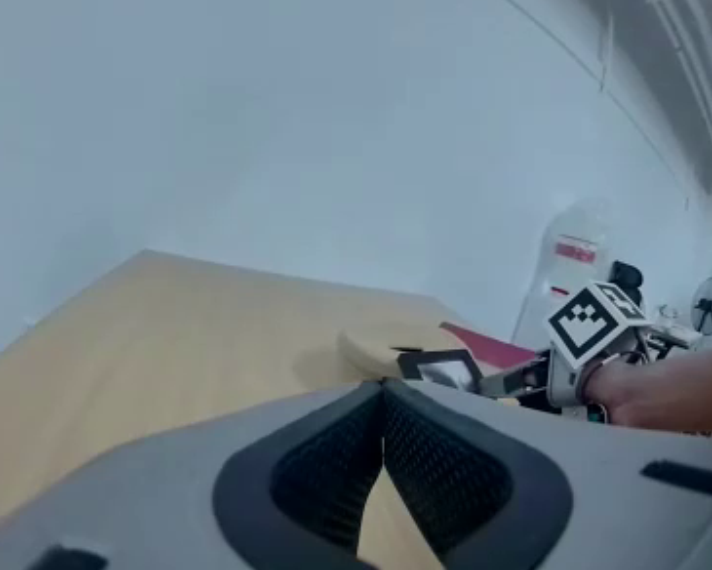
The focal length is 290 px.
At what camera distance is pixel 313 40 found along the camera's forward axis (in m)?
0.701

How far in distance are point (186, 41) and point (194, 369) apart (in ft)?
2.822

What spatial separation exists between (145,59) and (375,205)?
83.9cm

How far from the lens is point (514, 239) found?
3.932ft

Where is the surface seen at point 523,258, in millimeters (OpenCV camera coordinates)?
(783, -105, 1258)

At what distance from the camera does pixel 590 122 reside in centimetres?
116.5

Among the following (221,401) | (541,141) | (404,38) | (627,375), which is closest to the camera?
(627,375)

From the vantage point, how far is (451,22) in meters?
0.795

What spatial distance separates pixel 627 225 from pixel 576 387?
218.8 cm

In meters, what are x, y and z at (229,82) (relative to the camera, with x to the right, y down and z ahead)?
(-0.372, -0.560, 0.681)

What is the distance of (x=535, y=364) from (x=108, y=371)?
504 mm

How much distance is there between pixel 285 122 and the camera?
0.770 m

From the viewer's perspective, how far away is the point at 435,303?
3.367ft

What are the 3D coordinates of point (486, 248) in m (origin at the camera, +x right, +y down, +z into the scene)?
(0.546, -0.141, 1.159)

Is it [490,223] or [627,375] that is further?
[490,223]

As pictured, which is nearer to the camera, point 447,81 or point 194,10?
point 194,10

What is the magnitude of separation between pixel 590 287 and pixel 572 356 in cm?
7.0

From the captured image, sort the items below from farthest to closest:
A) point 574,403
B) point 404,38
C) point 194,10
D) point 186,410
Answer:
point 404,38, point 194,10, point 186,410, point 574,403

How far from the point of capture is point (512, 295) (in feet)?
4.269

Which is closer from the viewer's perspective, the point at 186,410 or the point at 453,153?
the point at 186,410

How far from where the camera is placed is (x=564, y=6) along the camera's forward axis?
0.906 meters

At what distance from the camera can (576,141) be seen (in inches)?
45.97

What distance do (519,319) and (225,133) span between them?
4.875 ft
